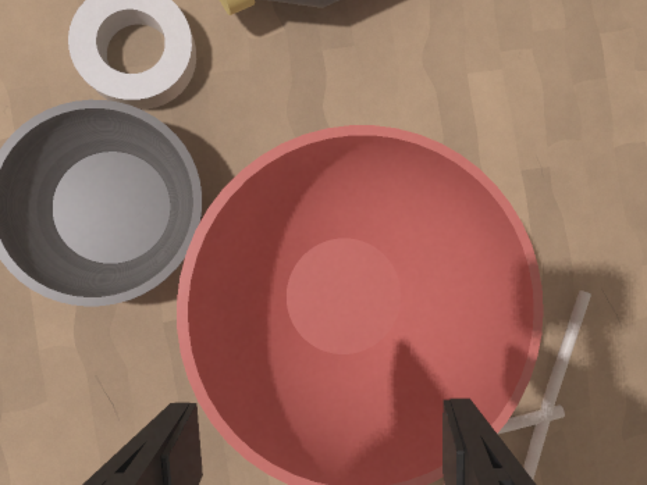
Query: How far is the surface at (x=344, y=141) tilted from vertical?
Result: about 6 deg
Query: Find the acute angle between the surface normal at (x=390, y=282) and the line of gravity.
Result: about 0 deg
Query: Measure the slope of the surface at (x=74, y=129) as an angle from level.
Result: about 62 deg
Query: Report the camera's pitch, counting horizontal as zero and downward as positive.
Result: about 85 deg
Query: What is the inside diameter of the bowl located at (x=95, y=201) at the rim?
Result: about 8 cm
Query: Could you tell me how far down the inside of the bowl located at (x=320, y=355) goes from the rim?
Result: about 8 cm
